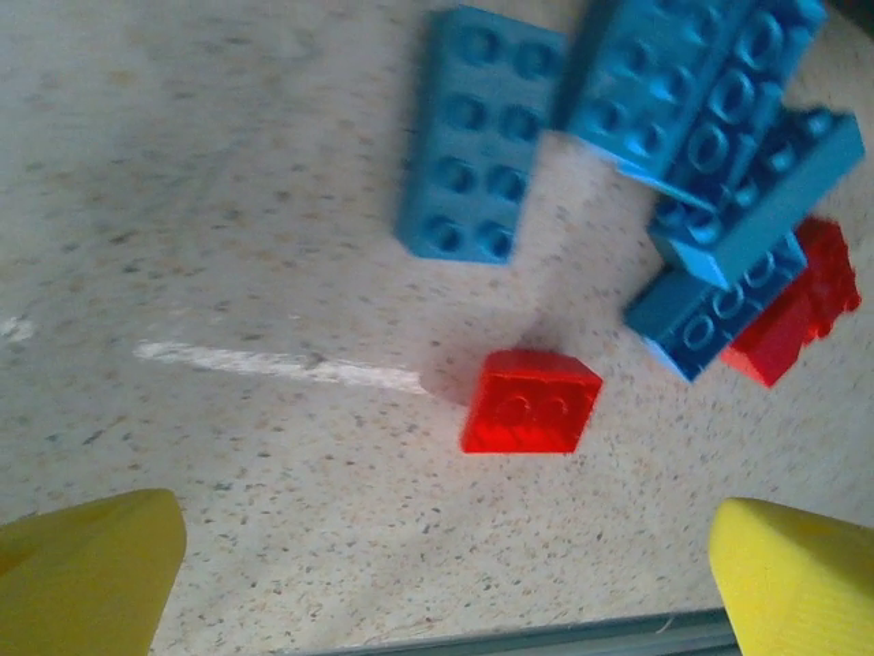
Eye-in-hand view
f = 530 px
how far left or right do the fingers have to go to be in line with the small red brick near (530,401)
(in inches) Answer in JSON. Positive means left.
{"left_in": -1.2}
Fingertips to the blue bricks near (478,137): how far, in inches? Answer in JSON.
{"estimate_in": 3.8}
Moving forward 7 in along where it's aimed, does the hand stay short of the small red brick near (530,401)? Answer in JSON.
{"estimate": false}
